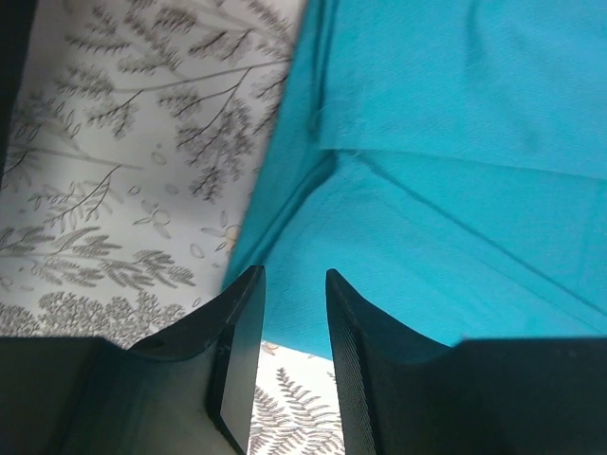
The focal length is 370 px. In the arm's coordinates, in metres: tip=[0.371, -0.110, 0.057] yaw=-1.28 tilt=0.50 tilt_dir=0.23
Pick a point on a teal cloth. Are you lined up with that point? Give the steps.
Teal cloth: pixel (434, 170)
Spot straight below the gripper: (291, 238)
Offset right in the picture ~ 0.067 m
Offset up in the picture ~ 0.035 m
Picture right, in the arm's axes = (cos(yaw), sin(yaw)) = (cos(-1.28), sin(-1.28)) = (0.287, -0.958)
Picture up, in the arm's axes = (-sin(yaw), cos(yaw)) = (0.958, 0.287)
Move = offset right * picture right + offset up * picture up = 0.067 * (0.287, -0.958) + 0.035 * (0.958, 0.287) = (0.053, -0.054) m
Target = tip + move = (0.371, -0.110) + (0.053, -0.054) = (0.424, -0.164) m
Length of the move = sqrt(0.053**2 + (-0.054)**2) = 0.076 m
Lined up (within 0.02 m)? 0.076 >= 0.02, so no
